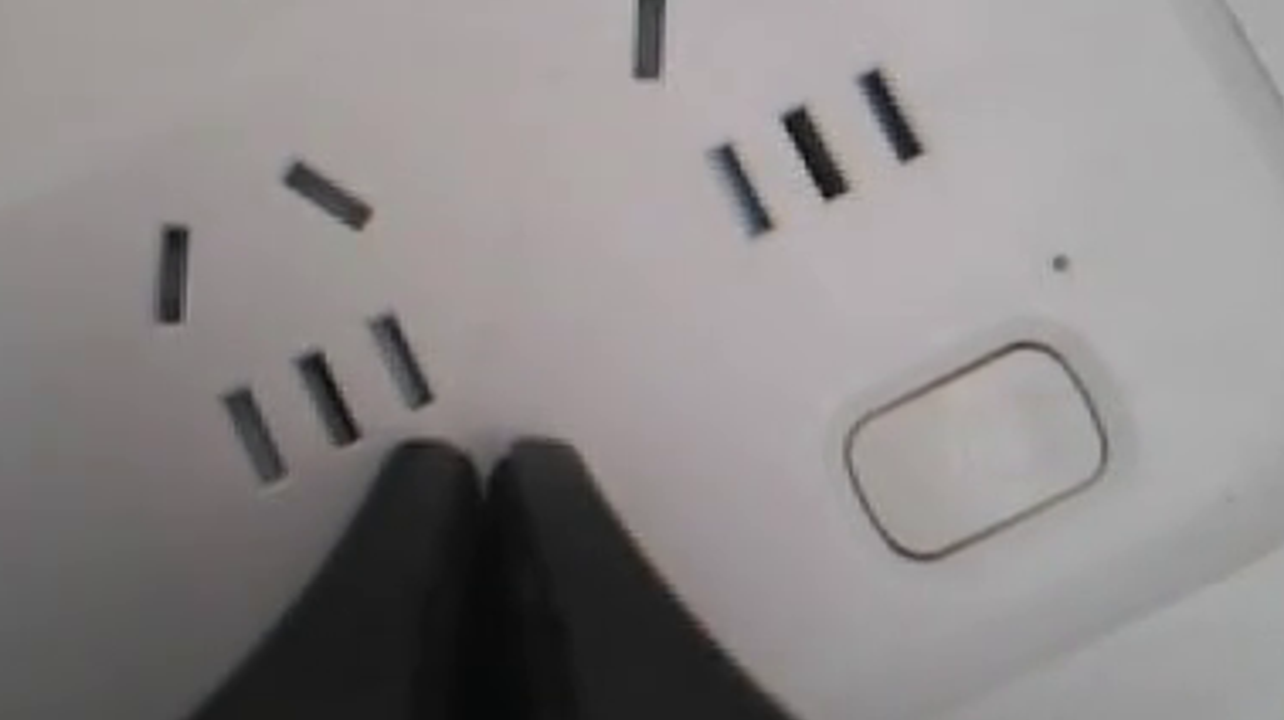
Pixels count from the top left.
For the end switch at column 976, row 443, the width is 1.3 cm.
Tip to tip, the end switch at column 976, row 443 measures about 1.9 cm.
